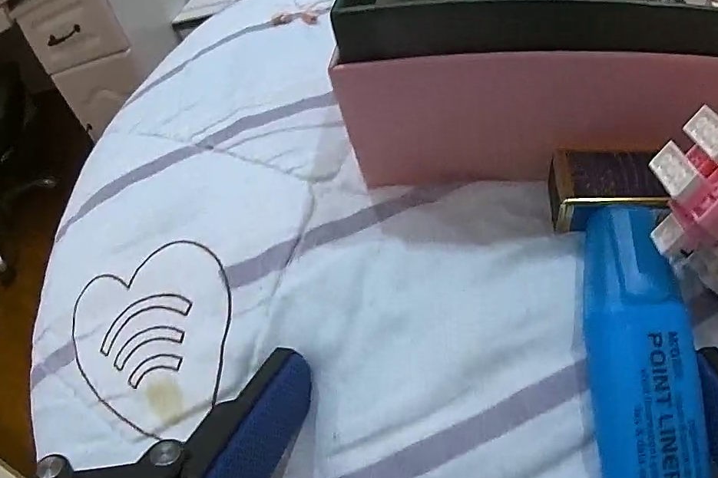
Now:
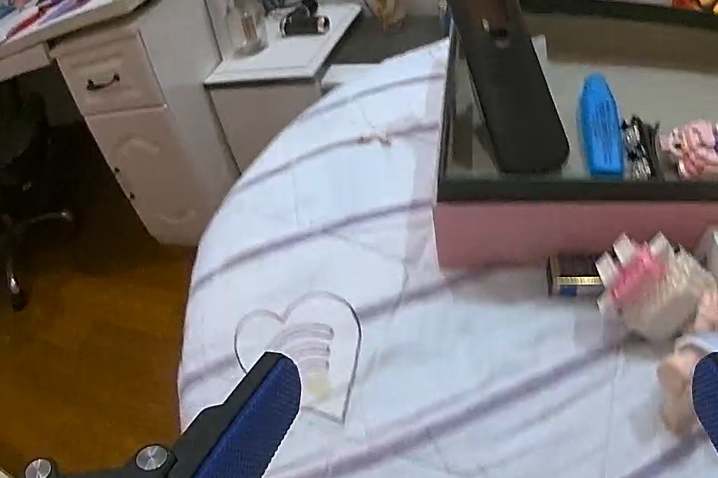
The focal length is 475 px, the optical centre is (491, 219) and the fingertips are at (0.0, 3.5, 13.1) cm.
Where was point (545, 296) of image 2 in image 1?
[546, 231]
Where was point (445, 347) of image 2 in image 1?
[366, 329]
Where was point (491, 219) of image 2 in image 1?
[448, 90]
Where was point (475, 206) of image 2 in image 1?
[420, 65]
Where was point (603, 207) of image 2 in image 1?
[652, 66]
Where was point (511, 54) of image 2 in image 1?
out of view
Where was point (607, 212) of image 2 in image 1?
[658, 75]
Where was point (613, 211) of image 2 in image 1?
[668, 73]
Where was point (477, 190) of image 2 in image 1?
[420, 33]
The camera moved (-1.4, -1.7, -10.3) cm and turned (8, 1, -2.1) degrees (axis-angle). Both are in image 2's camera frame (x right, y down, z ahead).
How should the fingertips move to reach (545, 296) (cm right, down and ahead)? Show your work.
Match in image 1: (546, 231)
Lens distortion: small
Without the rotation = (546, 231) rotated by (-8, -1, 2.1) degrees = (537, 300)
Disparity in x = 537 - 545 = -8 px, too small to triangulate
Depth by eye ≈ 23.2 cm
Right of the camera = (x - centre x) * depth / focal length = (545 - 491) * 23.2 / 475 = 2.6 cm
Down from the camera = (y - centre y) * depth / focal length = (296 - 219) * 23.2 / 475 = 3.8 cm
From the fingertips = (right, down, depth) - fingertips = (2.6, 3.8, 23.2) - (0.0, 3.5, 13.1) = (2.6, 0.3, 10.1) cm
If I closed now, would that point be between the fingertips? no
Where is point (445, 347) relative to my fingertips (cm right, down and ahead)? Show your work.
Match in image 1: (366, 329)
Lens distortion: small
Without the rotation = (366, 329) rotated by (-8, -1, 2.1) degrees = (346, 397)
Disparity in x = 346 - 445 = -99 px
Pixels from centre = 346 - 491 = -145 px
Depth = (focal length * move right - pixels from centre * move ahead) / disparity = (475 * (-1.4) - (-145) * (-10.3)) / (-99) = (-665 - 1493.5) / (-99) = -2158.5 / (-99) = 21.8 cm
Right of the camera ≈ -2.2 cm
Down from the camera ≈ 6.1 cm
From the fingertips = (right, down, depth) - fingertips = (-2.2, 6.1, 21.8) - (0.0, 3.5, 13.1) = (-2.2, 2.6, 8.7) cm
If I closed now, would that point be between the fingertips? no
